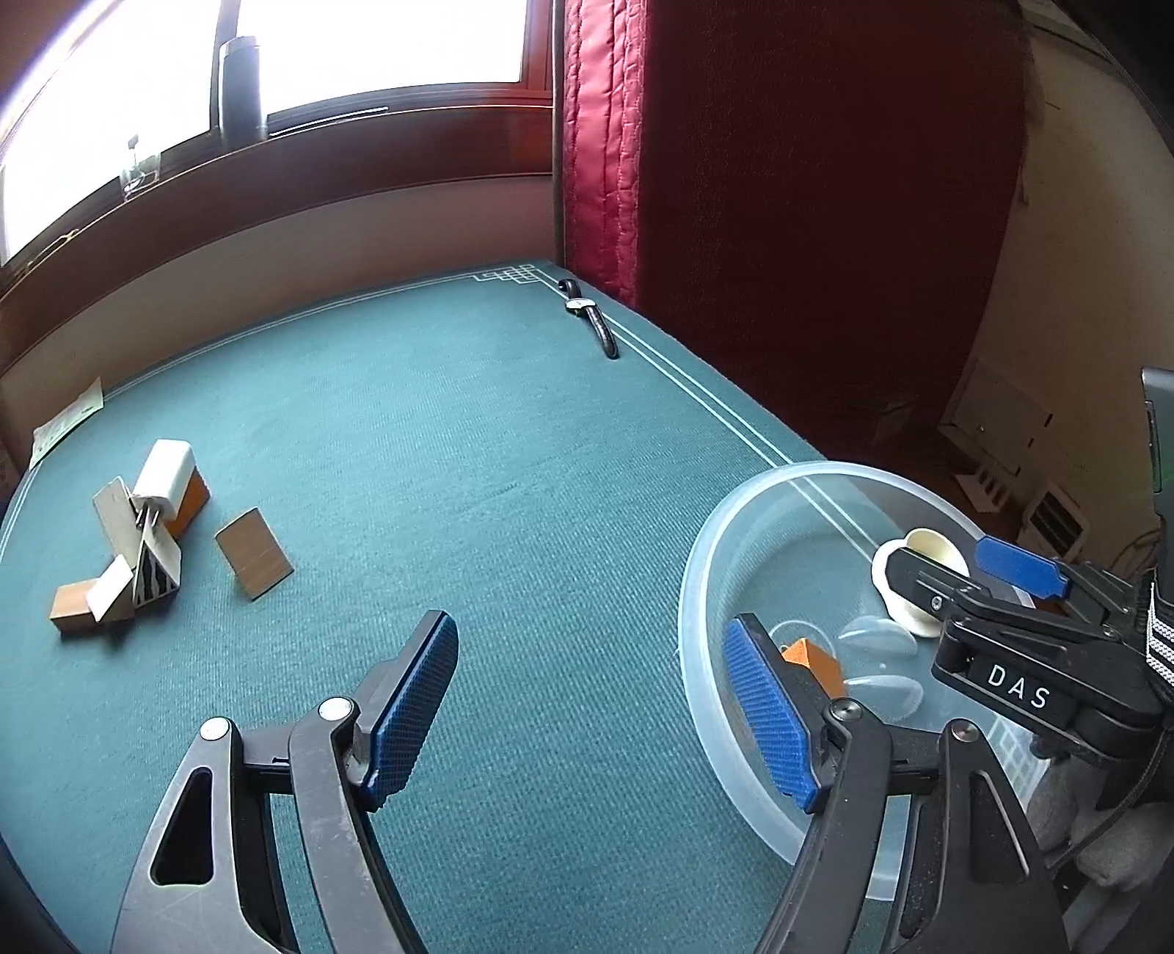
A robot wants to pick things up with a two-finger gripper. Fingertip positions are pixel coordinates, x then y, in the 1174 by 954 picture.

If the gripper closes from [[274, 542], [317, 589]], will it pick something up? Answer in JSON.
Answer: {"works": false, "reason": "finger_hits_object"}

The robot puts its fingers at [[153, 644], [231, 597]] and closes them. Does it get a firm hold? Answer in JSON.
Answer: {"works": false, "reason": "misses"}

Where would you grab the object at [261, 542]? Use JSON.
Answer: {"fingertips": [[222, 579], [293, 536]]}

